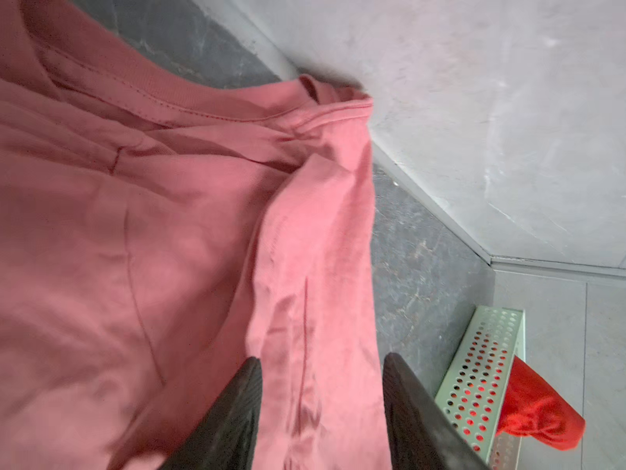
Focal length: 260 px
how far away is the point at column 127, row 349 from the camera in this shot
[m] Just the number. 0.121
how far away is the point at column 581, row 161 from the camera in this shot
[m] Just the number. 0.237
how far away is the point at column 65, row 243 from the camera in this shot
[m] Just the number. 0.102
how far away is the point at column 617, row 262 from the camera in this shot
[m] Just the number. 0.514
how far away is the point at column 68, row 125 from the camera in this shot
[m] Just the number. 0.098
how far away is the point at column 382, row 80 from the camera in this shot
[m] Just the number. 0.198
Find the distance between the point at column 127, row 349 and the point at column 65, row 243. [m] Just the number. 0.049
